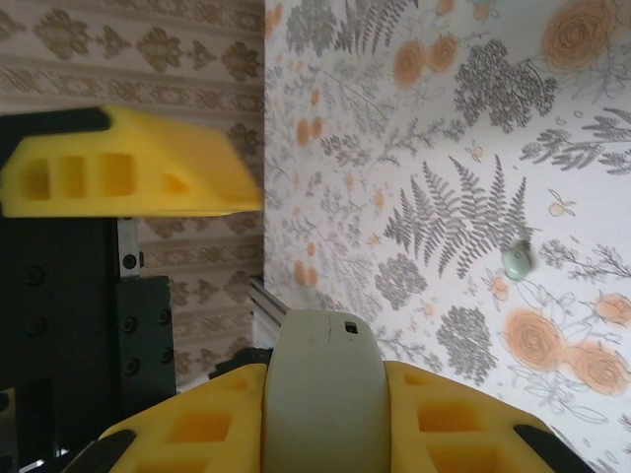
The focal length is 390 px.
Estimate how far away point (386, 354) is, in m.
0.407
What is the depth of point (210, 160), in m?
0.095
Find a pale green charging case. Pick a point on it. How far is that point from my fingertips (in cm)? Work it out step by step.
Where the fingertips would meet: pixel (323, 382), depth ~ 9.3 cm
Pale green charging case: pixel (321, 361), depth ~ 7.9 cm
Ahead = object depth - fingertip depth = 7.9 - 9.3 = -1.4 cm
Right of the fingertips ~ 0.0 cm
Down from the fingertips ~ -1.0 cm
Distance = sqrt(ahead**2 + right**2 + down**2) = sqrt((-1.4)**2 + 0.0**2 + (-1.0)**2) = 1.7 cm
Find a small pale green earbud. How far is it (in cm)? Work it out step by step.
Location: (517, 261)
Opposite edges: (509, 249), (523, 278)
Span in pixels = sqrt((523 - 509)**2 + (278 - 249)**2) = 32 px
Physical span ~ 2.1 cm
Distance = focal length * physical span / span in pixels = 390 * 2.1 / 32 = 25.6 cm
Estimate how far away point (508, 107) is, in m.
0.266
